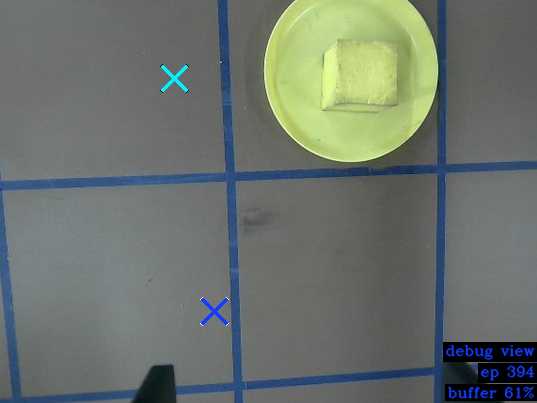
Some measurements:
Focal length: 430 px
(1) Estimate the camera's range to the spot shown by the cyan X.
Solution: 458 mm.
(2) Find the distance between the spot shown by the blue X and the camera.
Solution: 485 mm.
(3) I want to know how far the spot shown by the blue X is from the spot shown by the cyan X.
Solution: 255 mm.
